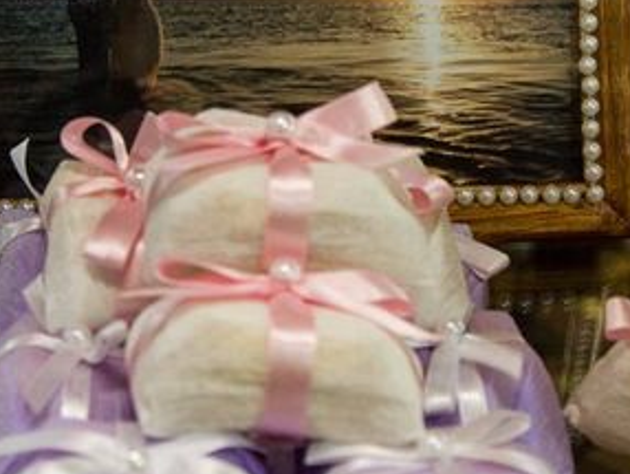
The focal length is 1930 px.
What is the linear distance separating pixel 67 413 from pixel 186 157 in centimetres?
8

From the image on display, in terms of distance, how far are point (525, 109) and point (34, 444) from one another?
0.31 m

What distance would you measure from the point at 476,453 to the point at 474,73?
0.85 ft

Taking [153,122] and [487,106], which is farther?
[487,106]

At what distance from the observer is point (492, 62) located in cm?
78

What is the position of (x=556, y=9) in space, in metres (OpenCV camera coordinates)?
(0.10, -0.09, 0.78)

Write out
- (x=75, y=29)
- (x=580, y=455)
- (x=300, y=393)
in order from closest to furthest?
(x=300, y=393) → (x=580, y=455) → (x=75, y=29)

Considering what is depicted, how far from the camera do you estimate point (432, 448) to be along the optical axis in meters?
0.55

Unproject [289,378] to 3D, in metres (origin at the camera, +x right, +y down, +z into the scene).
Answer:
(-0.01, 0.04, 0.54)

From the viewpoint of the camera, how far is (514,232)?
2.56 ft

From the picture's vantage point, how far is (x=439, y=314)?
0.62 m

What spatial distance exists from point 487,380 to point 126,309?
12 cm

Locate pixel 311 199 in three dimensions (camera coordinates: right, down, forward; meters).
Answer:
(0.00, -0.01, 0.57)

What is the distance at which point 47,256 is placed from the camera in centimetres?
65

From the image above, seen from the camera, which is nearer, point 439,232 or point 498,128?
point 439,232

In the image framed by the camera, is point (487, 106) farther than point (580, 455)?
Yes

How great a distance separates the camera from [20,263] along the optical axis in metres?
0.71

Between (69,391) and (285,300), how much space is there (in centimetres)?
8

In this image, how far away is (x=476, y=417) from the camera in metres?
0.59

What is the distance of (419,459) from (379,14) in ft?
0.90

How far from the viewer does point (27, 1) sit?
2.52 feet

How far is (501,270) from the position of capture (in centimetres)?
73

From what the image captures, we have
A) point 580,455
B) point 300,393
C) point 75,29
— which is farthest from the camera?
point 75,29
